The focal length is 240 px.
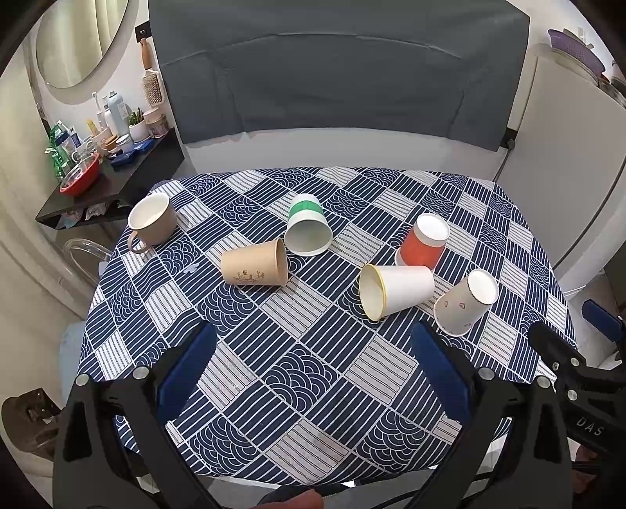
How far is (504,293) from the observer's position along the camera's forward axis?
0.328 meters

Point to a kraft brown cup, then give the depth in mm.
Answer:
(254, 264), 309 mm

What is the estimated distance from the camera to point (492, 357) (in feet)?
0.867

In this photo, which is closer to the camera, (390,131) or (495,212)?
(495,212)

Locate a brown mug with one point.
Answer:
(151,221)

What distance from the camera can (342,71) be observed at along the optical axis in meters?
0.508

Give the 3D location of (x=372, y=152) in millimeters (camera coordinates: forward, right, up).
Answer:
(731, 201, 341)

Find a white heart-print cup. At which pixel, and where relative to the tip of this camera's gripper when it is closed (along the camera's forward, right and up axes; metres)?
(466, 302), offset (0.120, 0.191, -0.023)

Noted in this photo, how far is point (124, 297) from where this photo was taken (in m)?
0.331

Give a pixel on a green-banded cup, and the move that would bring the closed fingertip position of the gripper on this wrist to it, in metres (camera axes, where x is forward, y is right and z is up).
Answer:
[307,227], offset (0.229, -0.006, 0.076)

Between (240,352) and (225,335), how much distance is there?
34 millimetres

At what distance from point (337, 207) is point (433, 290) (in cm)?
23.9

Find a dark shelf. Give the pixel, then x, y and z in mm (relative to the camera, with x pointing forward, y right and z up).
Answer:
(114, 184), at (457, -526, 187)

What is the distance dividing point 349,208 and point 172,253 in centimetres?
34.5

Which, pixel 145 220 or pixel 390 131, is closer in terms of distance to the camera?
pixel 145 220

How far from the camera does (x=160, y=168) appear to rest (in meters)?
0.591

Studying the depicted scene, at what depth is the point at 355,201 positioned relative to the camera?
462 millimetres

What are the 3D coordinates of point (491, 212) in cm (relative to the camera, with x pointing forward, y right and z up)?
(45.5, 43.2, 10.4)

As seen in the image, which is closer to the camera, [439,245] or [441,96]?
[439,245]

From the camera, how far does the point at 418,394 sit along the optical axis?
9.81 inches

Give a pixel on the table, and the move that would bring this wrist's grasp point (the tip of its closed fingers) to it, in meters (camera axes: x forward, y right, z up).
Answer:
[313, 411], offset (0.114, 0.002, -0.152)

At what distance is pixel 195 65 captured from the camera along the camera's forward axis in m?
0.460

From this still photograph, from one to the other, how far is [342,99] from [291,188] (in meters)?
0.345
